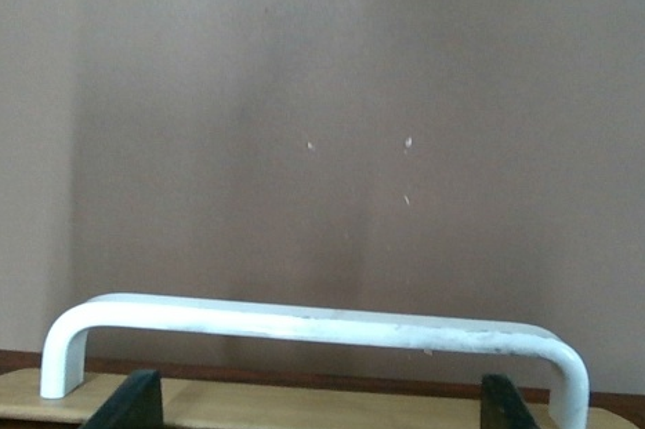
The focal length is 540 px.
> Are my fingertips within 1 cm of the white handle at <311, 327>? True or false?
false
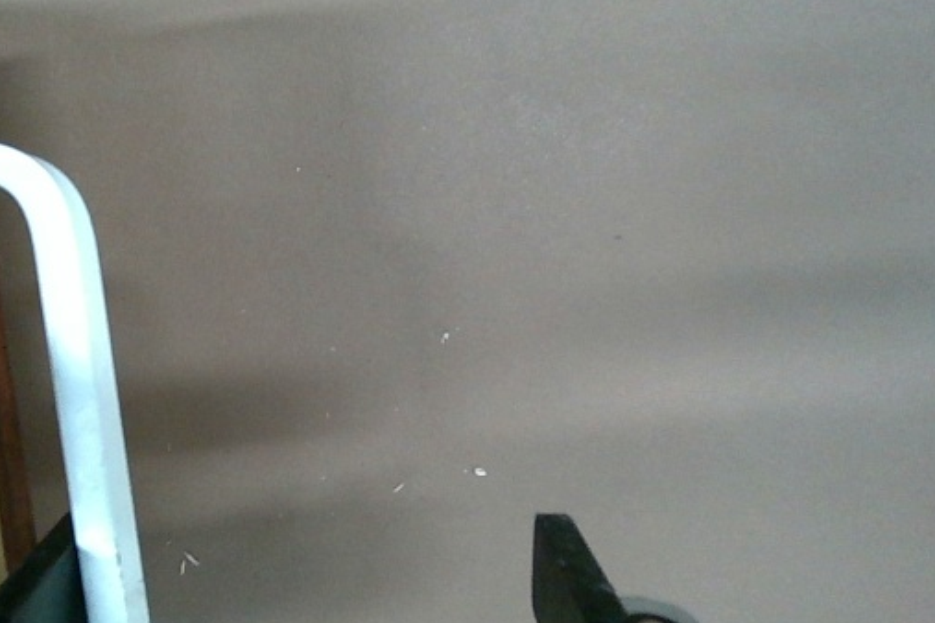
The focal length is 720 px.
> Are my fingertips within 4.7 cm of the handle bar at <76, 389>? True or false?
false
